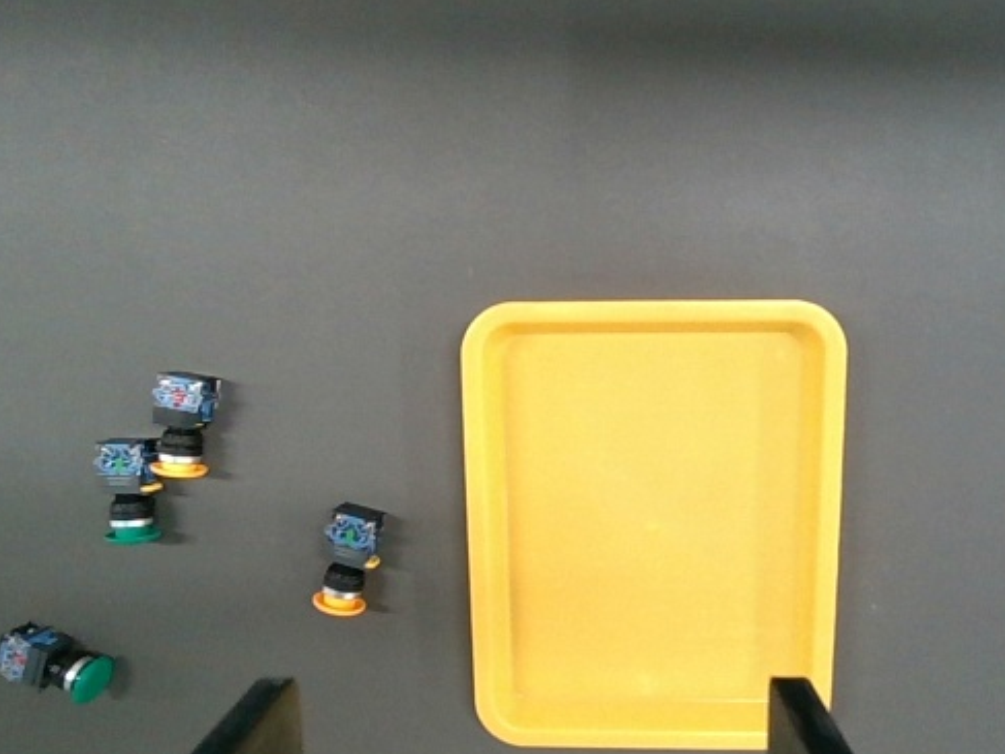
Give your best guess for how wide the yellow tray near (649, 527) is. [cm] A rough figure will do. -> approximately 27cm
What's the camera's distance to the yellow buttons near (180, 426) (cm)? A rough figure will do. -> approximately 59cm
